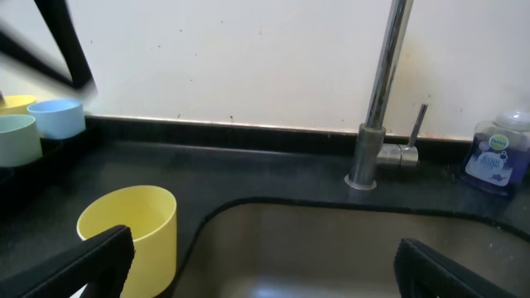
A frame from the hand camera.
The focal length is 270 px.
**Question:** left shift needed to align gripper with the yellow cup at x=129, y=232?
**Answer:** yes

**Question:** Estimate how far from the lens the yellow cup at x=129, y=232 is.
**Answer:** About 9.4 centimetres from the camera.

